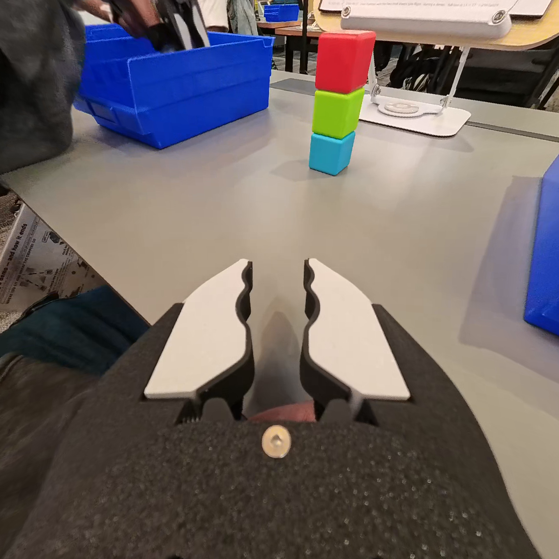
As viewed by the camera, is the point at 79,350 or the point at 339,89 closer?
the point at 339,89

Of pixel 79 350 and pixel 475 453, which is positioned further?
pixel 79 350

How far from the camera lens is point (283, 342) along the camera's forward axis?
158 millimetres

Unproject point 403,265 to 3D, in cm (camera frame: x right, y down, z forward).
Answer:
(10.7, -1.2, 20.1)

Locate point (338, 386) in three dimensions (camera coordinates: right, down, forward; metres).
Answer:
(0.016, 0.030, 0.065)

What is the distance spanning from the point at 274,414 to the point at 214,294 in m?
0.080

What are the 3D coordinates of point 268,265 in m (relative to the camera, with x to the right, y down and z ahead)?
(-0.009, -0.012, 0.203)

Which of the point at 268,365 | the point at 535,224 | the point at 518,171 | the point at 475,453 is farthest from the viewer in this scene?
the point at 518,171

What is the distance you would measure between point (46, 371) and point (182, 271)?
0.194 m

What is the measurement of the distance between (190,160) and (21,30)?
0.640 ft

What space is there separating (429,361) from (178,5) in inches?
20.63

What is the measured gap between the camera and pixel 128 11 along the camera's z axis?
334mm

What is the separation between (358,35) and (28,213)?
2.172 feet

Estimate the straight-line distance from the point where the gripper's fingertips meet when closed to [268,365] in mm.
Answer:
64

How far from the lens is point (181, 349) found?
74mm

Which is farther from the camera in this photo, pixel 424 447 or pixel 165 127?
pixel 165 127

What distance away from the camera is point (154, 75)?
11.68 inches

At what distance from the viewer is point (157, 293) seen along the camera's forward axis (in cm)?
18.5

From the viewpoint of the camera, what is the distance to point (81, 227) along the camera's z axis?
23.7cm

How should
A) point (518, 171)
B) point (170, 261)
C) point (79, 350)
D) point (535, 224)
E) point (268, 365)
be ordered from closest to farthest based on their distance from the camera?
point (268, 365) < point (170, 261) < point (535, 224) < point (79, 350) < point (518, 171)

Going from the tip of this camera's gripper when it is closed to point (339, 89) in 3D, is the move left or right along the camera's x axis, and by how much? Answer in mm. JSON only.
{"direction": "right", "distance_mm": 62}

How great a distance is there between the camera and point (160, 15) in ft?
1.057

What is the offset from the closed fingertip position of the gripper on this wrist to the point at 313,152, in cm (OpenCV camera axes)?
(4.4, -15.3, 15.5)

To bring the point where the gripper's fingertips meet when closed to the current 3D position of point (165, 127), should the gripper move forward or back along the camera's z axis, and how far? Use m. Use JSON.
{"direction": "forward", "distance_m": 0.196}

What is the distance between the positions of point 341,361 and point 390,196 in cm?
26.0

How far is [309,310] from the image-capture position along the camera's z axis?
0.104 meters

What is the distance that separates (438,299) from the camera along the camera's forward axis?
179 mm
